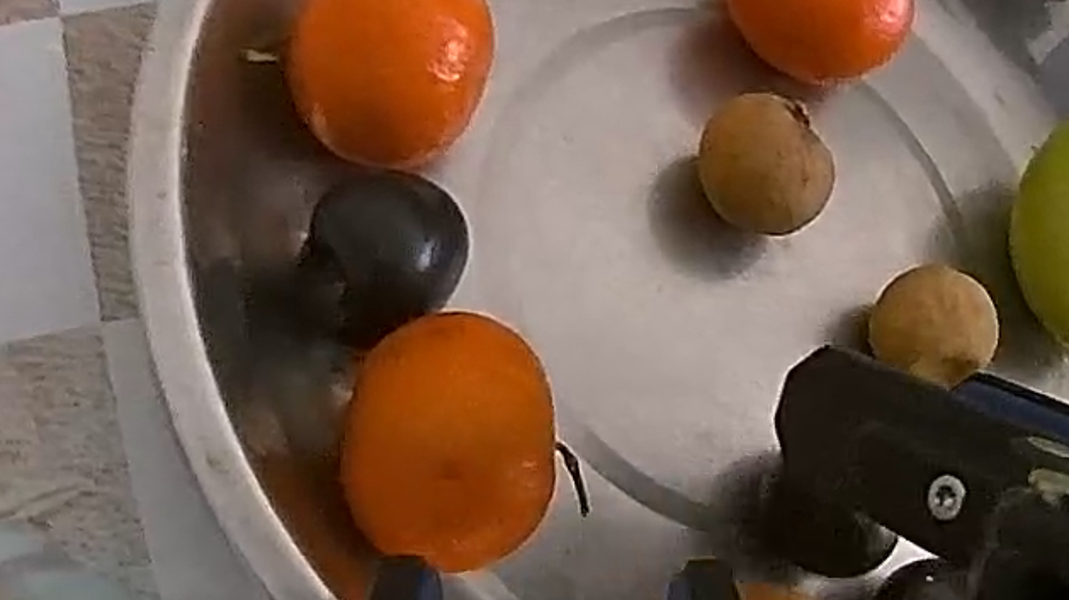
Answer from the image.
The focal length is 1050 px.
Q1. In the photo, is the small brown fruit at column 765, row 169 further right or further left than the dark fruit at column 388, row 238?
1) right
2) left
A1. 1

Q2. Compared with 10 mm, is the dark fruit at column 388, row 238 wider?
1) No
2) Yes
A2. 2

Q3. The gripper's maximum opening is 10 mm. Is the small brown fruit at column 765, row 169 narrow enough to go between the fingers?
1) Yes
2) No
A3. 2

